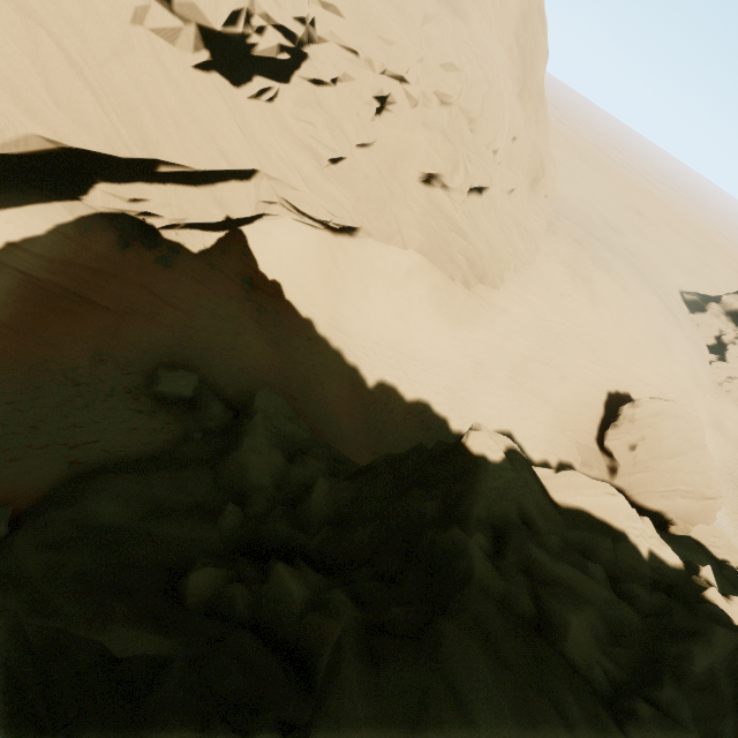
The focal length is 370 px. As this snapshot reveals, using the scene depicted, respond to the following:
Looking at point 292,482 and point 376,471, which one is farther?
point 292,482

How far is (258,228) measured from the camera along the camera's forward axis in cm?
1964

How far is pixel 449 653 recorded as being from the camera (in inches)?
184

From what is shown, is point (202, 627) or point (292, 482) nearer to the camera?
point (202, 627)

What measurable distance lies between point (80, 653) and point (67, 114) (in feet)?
46.3

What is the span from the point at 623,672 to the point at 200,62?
2143cm

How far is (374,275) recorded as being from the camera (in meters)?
23.6

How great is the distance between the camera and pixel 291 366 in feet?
62.2

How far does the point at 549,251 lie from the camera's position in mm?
37594

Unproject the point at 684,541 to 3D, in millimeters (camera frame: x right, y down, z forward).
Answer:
(13929, 7614, 16297)

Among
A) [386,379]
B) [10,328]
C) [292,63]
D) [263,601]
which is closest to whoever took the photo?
[263,601]

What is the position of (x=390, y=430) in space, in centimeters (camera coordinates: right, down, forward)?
(124, 358, 2144)

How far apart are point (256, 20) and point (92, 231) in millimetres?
10058

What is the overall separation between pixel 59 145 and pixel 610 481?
114ft

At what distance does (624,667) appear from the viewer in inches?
253

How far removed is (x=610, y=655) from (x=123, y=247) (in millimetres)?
19085

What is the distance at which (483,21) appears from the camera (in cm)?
2247

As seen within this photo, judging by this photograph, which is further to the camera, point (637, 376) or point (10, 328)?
point (637, 376)

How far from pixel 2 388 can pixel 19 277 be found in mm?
3708

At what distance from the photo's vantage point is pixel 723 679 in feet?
20.3

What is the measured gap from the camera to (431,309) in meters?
25.9

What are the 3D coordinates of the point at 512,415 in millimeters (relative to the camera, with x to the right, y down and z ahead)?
(10201, 3318, 26219)

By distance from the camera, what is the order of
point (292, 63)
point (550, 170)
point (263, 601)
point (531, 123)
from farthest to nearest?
point (550, 170)
point (531, 123)
point (292, 63)
point (263, 601)
